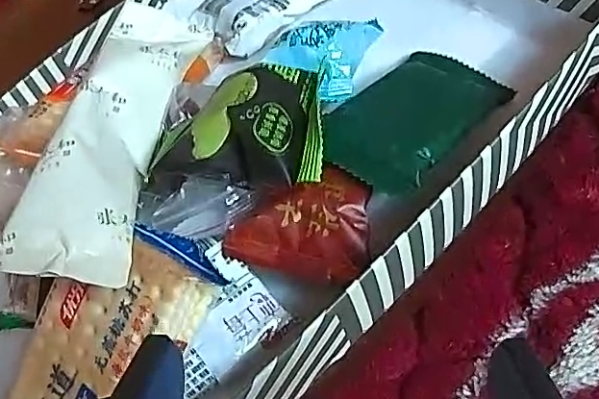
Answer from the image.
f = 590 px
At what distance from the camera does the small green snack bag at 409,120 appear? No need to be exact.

The small green snack bag at 409,120 sits about 22 cm away.

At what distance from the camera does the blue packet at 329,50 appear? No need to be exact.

The blue packet at 329,50 sits about 25 cm away.

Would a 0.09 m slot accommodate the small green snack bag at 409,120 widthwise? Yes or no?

Yes

